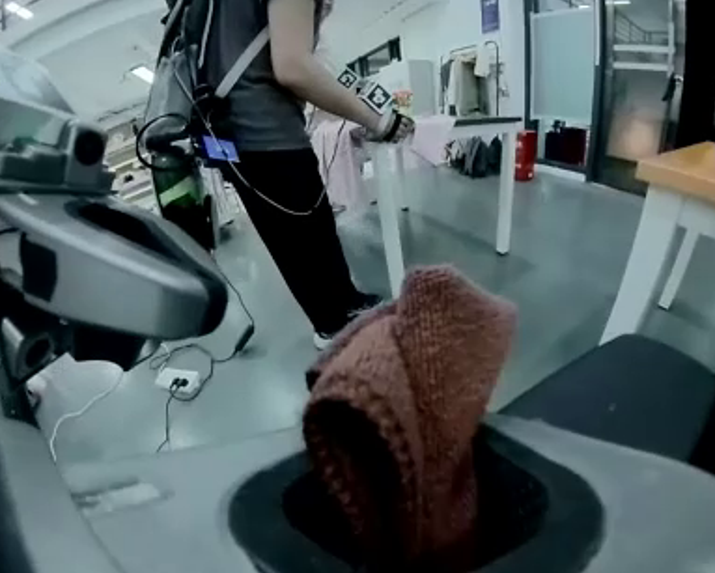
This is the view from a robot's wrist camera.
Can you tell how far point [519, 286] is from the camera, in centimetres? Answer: 117.2 cm
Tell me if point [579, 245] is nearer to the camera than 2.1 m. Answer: yes
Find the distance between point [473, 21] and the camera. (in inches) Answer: 86.8 in
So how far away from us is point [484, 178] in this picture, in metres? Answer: 2.661 m
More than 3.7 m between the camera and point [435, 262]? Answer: no
